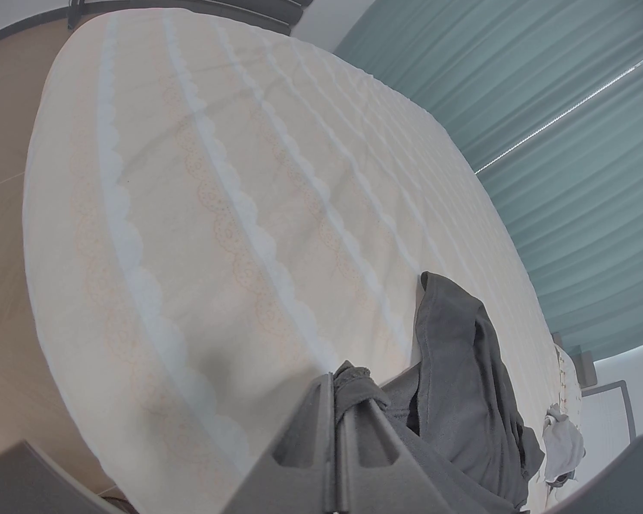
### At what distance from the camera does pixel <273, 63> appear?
Roughly 10 inches from the viewpoint.

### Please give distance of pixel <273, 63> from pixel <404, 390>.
Best guess: 17 inches.

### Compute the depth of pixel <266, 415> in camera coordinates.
Around 4 inches.

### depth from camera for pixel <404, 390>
It's roughly 6 inches from the lens.

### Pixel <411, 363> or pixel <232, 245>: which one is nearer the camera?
Looks like pixel <232, 245>.

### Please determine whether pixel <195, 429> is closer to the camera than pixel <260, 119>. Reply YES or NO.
YES

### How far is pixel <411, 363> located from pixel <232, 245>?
~7 inches

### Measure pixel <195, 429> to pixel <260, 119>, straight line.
Best guess: 10 inches.

